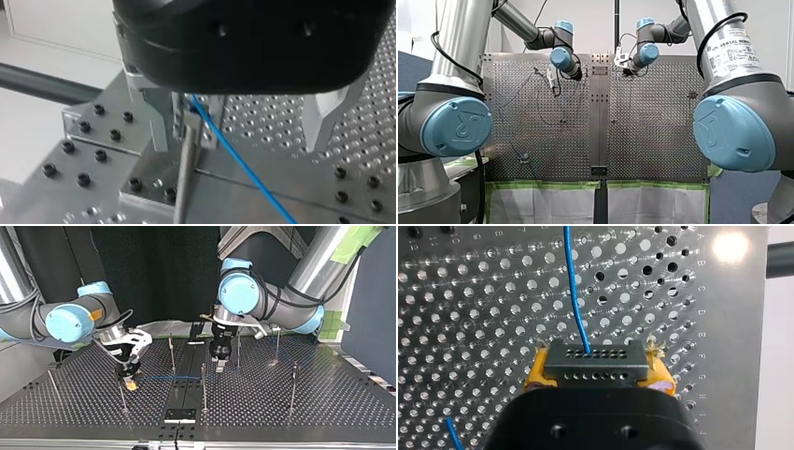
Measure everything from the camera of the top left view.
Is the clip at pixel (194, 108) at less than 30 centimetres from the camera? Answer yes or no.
yes
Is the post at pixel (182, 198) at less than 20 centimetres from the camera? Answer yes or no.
no
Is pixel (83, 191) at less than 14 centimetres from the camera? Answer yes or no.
no
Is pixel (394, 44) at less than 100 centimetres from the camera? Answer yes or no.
yes
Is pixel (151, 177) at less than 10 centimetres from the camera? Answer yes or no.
no
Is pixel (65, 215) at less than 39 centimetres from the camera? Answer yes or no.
yes
